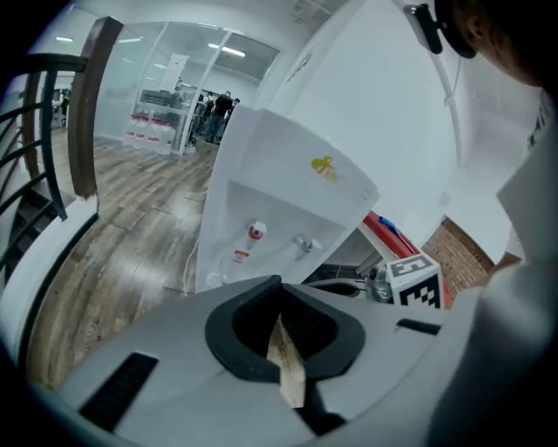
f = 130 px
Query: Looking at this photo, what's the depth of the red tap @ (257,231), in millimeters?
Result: 206
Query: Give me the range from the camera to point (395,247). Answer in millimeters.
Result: 362
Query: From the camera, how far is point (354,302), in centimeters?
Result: 6.6
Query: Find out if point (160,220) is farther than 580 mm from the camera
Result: yes
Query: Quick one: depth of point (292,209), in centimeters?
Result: 22.2
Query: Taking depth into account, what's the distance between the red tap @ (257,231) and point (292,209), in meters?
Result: 0.069
